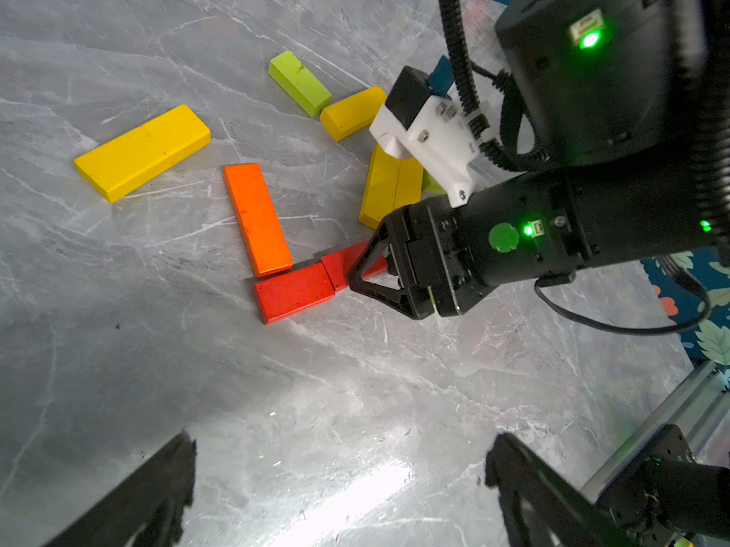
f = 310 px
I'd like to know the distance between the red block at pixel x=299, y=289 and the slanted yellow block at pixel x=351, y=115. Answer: Around 196 millimetres
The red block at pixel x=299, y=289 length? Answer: Around 60 millimetres
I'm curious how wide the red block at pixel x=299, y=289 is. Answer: Around 30 millimetres
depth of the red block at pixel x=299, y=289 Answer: Around 241 millimetres
